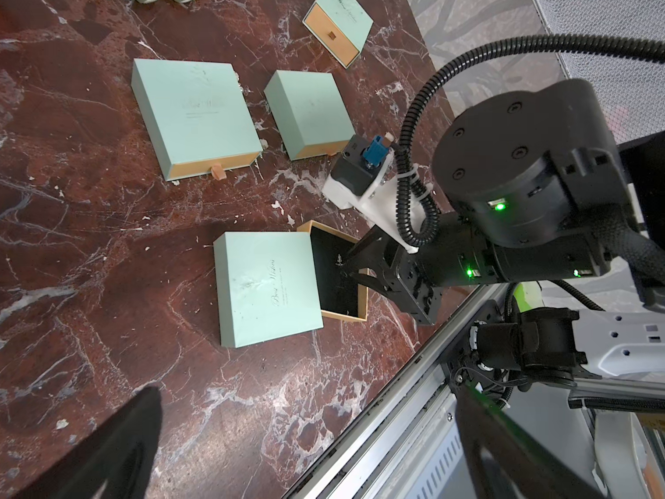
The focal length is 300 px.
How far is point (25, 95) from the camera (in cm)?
23.2
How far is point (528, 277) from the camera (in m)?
0.195
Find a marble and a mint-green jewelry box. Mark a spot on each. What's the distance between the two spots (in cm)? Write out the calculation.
Marble: pixel (54, 291), depth ≈ 21.4 cm
Mint-green jewelry box: pixel (267, 291), depth ≈ 26.8 cm
Gap in the image plane ≈ 14.8 cm
Depth gap = 26.8 - 21.4 = 5.4 cm
Distance = sqrt(gap in the image plane^2 + depth gap^2) = sqrt(14.8^2 + 5.4^2) = 15.8 cm
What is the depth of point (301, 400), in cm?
29.9
